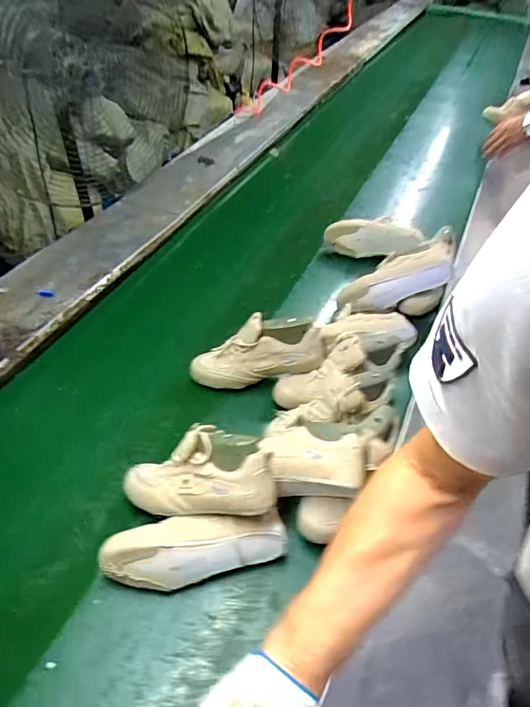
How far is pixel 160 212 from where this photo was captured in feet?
4.955

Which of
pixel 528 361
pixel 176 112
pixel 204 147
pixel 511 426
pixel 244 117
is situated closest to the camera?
pixel 528 361

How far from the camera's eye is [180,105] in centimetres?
253.2

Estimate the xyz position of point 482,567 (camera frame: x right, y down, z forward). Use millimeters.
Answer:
(327, 323, 683)

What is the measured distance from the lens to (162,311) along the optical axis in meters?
1.197

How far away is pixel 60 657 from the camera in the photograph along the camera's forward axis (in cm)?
62.3

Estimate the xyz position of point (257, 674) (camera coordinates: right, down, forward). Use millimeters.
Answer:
(-7, 289, 397)

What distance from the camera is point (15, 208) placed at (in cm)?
209.9

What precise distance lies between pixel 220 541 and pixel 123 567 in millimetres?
146

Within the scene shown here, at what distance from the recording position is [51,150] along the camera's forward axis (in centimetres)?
244.6

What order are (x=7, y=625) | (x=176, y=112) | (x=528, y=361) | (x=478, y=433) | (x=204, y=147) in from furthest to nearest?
(x=176, y=112) > (x=204, y=147) > (x=7, y=625) > (x=478, y=433) > (x=528, y=361)

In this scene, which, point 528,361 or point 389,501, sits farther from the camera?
point 389,501

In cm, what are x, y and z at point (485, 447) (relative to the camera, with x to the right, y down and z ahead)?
(14.5, 6.3, 30.7)

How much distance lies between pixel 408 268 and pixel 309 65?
4.515 ft

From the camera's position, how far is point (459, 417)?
0.315 metres

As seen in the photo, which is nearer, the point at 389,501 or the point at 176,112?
the point at 389,501

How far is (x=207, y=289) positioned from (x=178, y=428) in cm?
44.8

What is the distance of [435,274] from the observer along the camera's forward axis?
1.115m

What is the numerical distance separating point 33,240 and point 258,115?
1.134m

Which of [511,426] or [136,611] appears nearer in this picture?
[511,426]

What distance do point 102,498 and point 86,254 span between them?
0.717 metres

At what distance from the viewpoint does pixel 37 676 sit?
601 millimetres

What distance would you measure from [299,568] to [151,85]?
7.733 feet
